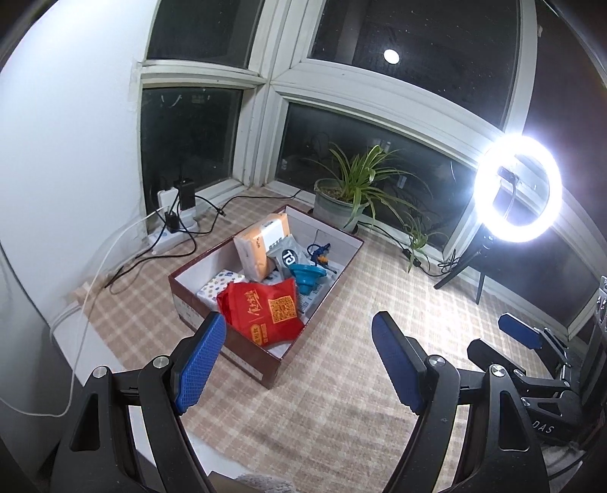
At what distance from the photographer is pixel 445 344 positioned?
0.392 meters

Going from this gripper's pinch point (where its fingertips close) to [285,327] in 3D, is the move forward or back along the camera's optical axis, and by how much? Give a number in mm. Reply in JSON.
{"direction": "forward", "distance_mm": 162}

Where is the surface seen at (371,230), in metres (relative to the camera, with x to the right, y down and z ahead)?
(0.229, -0.075, 0.691)

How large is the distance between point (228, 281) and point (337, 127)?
534 mm

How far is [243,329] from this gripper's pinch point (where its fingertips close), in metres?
0.177

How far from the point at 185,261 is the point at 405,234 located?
24.56 inches

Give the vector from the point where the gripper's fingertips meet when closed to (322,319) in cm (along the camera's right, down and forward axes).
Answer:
(4.2, 8.0, 25.7)

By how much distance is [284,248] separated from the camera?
40.0 cm

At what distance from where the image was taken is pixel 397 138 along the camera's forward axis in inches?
21.33

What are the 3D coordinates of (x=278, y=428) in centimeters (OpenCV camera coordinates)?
(-2.5, 21.9, 22.7)

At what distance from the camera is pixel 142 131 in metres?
0.335

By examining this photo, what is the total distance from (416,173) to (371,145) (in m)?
0.151

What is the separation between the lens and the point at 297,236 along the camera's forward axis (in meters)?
0.505

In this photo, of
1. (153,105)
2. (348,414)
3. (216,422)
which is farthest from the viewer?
(153,105)

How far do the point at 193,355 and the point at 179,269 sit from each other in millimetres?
234

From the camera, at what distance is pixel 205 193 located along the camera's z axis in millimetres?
594

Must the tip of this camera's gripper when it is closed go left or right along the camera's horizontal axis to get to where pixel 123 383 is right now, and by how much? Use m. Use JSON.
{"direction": "left", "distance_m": 0.065}

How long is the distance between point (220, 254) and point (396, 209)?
504 mm

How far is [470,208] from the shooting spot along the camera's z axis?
0.521 m

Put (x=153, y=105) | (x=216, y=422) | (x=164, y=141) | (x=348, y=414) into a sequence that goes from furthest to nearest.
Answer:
(x=164, y=141) > (x=153, y=105) > (x=348, y=414) > (x=216, y=422)

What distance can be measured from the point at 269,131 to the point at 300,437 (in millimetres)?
743

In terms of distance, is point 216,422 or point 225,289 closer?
point 216,422

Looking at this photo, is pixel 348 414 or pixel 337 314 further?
pixel 337 314

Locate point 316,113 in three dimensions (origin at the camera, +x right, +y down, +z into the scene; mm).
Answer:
(56, -422, 601)

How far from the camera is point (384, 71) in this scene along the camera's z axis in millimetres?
430

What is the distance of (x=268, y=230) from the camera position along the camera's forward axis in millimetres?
367
